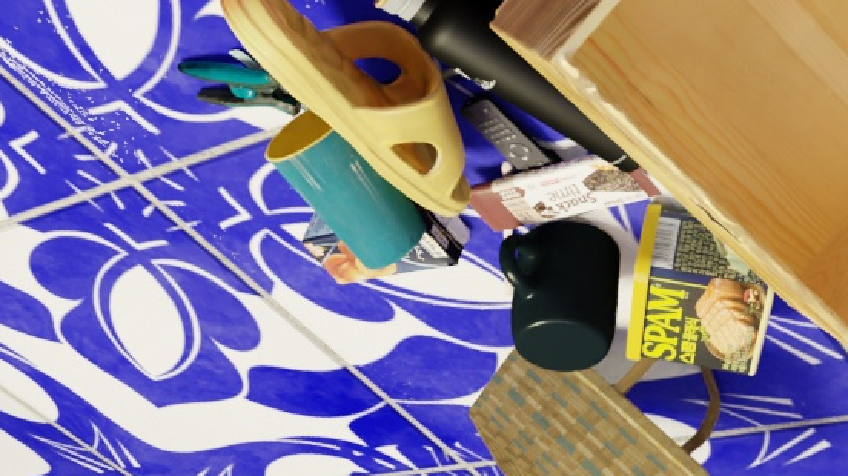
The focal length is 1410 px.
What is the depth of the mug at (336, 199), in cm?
107.7
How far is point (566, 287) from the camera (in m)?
1.076
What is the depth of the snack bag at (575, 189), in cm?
107.3
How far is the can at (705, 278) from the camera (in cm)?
110.9
